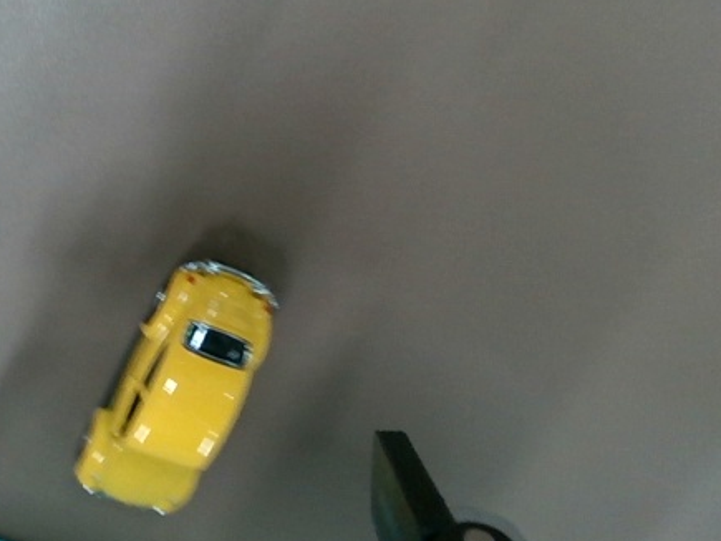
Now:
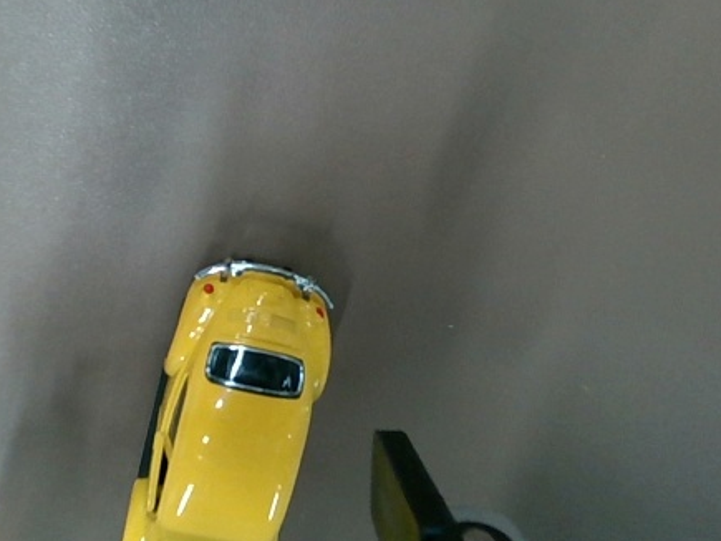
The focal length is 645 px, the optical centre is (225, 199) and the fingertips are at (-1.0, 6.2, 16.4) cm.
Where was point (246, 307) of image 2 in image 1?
[215, 298]
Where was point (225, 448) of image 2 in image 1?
[186, 398]
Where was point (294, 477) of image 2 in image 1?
[232, 425]
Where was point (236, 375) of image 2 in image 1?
[201, 346]
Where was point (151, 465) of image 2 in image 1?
[119, 400]
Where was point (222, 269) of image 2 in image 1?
[202, 266]
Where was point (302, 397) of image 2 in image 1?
[246, 368]
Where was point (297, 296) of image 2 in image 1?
[252, 295]
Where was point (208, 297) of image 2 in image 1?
[189, 286]
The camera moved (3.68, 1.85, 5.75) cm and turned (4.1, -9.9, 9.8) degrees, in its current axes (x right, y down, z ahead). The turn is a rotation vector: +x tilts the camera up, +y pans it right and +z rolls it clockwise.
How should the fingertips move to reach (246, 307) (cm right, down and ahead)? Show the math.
Match in image 1: (215, 298)
Lens distortion: small
Corrected for the turn = (215, 298) rotated by (-4.1, 9.9, -9.8) degrees = (349, 338)
Parallax in x = 349 - 246 = 103 px
Pixels from centre = 349 - 225 = 124 px
Depth = (focal length * move right - pixels from centre * move ahead) / parallax = (645 * 3.68 - 124 * 5.75) / 103 = (2373.6 - 713) / 103 = 1660.6 / 103 = 16.1 cm
Right of the camera = (x - centre x) * depth / focal length = (246 - 225) * 16.1 / 645 = 0.5 cm
Down from the camera = (y - centre y) * depth / focal length = (307 - 199) * 16.1 / 645 = 2.7 cm
From the fingertips = (right, down, depth) - fingertips = (0.5, 2.7, 16.1) - (-1.0, 6.2, 16.4) = (1.5, -3.5, -0.3) cm
If I closed now, would that point be between the fingertips? no
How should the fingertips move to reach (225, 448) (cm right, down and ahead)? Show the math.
Match in image 1: (186, 398)
Lens distortion: small
Corrected for the turn = (186, 398) rotated by (-4.1, 9.9, -9.8) degrees = (338, 446)
Parallax in x = 338 - 225 = 113 px
Pixels from centre = 338 - 225 = 113 px
Depth = (focal length * move right - pixels from centre * move ahead) / parallax = (645 * 3.68 - 113 * 5.75) / 113 = (2373.6 - 649.75) / 113 = 1723.85 / 113 = 15.3 cm
Right of the camera = (x - centre x) * depth / focal length = (225 - 225) * 15.3 / 645 = 0.0 cm
Down from the camera = (y - centre y) * depth / focal length = (448 - 199) * 15.3 / 645 = 5.9 cm
From the fingertips = (right, down, depth) - fingertips = (0.0, 5.9, 15.3) - (-1.0, 6.2, 16.4) = (1.0, -0.3, -1.1) cm
If I closed now, would that point be between the fingertips? yes
